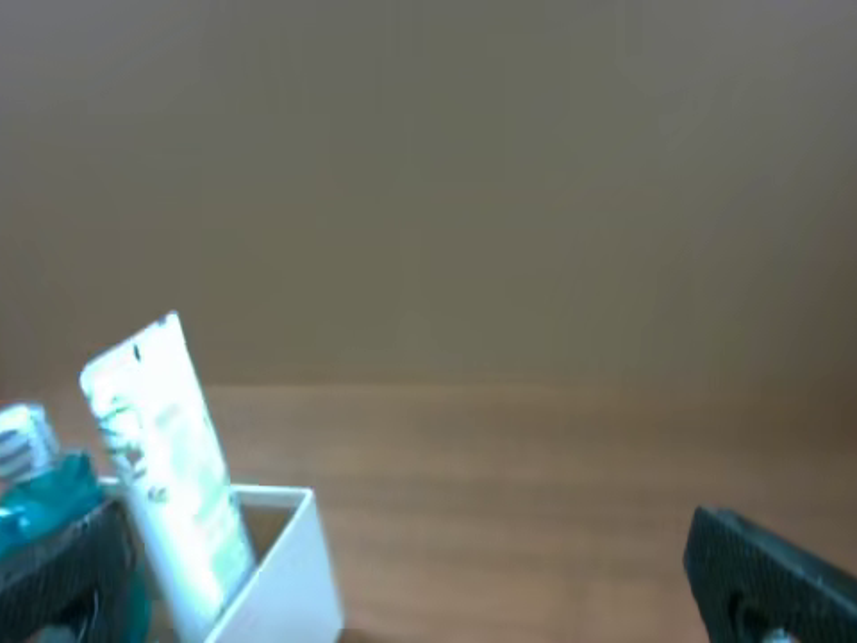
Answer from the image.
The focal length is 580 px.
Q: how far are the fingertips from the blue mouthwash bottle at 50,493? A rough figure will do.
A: 29 cm away.
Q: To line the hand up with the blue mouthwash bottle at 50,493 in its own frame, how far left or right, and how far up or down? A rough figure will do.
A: Move 20 cm left and 14 cm down.
